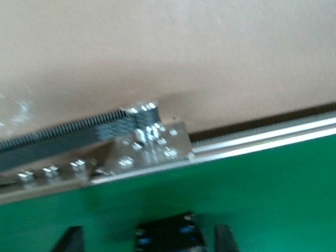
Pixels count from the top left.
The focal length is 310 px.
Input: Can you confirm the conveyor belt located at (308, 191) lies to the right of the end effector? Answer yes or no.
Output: Yes
